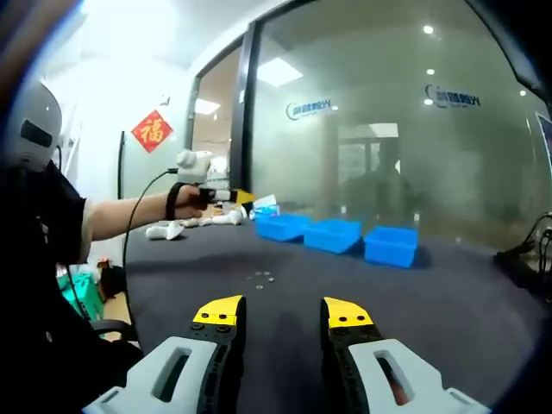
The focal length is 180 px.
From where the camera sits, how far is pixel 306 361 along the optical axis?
128 millimetres

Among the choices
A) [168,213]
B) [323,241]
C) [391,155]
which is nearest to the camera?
[168,213]

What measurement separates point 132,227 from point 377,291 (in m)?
0.475

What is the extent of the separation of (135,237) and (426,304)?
78.5cm

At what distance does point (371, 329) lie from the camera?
0.066m

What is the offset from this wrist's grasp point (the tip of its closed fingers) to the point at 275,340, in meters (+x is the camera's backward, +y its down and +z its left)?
(-0.032, 0.079, 0.020)

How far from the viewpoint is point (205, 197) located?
1.171ft

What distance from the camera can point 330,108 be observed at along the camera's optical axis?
2.190ft

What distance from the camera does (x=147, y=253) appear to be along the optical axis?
0.367m

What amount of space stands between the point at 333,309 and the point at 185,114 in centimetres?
208.7

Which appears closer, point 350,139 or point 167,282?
point 167,282

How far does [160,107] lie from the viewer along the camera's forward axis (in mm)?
1292

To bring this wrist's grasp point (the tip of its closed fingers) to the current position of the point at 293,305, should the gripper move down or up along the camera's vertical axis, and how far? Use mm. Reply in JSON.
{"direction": "down", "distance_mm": 71}

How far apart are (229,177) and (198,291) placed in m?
0.906

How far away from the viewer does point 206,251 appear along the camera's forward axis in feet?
1.391

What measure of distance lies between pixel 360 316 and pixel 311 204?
2.385 ft

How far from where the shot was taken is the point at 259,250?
44.7 cm

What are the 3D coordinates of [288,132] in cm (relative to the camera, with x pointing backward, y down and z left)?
(-82.7, -39.1, -2.1)

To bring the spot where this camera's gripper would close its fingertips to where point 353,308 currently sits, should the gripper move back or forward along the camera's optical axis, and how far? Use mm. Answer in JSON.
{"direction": "back", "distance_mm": 41}

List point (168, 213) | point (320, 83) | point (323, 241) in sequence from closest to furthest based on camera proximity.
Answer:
point (168, 213)
point (323, 241)
point (320, 83)

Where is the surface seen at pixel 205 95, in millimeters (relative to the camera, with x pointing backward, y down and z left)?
(-1478, -1220, 813)

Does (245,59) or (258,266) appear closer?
(258,266)

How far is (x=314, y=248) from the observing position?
46.3 centimetres

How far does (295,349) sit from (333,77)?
90.7 centimetres

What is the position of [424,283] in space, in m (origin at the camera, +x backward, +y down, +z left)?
(-0.236, 0.125, -0.250)

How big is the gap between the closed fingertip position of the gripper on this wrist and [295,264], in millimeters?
246

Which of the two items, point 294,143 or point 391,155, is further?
point 294,143
